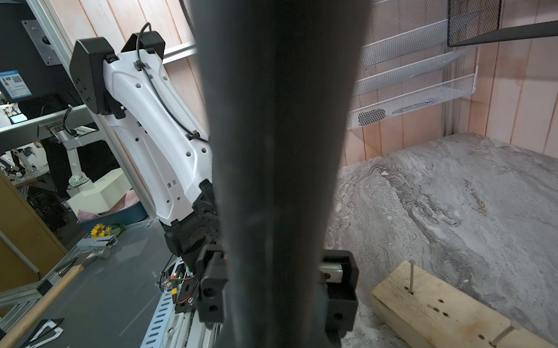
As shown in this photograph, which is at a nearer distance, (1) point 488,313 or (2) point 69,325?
(1) point 488,313

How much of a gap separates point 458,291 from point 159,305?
19.78 inches

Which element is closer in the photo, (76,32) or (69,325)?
(69,325)

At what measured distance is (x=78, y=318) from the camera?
18.48 inches

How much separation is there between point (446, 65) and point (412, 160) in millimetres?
245

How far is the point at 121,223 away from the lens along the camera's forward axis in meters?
0.779

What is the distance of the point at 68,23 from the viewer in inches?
22.52

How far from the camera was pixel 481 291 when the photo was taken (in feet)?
1.046

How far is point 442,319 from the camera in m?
0.269

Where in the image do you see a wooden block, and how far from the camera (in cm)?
(449, 320), 26.7 cm

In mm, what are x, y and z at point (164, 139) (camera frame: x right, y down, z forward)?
(-151, -42, 286)

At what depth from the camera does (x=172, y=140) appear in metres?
0.282

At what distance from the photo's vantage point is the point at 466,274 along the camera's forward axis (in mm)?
343

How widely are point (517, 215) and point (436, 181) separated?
0.154 metres

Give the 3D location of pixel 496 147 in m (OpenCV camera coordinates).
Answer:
(0.558, -0.064, 0.590)

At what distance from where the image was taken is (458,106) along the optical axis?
705 millimetres

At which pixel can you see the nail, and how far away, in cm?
[411, 276], 29.5 cm

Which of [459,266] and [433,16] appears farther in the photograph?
[433,16]

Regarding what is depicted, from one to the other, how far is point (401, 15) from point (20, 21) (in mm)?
1043
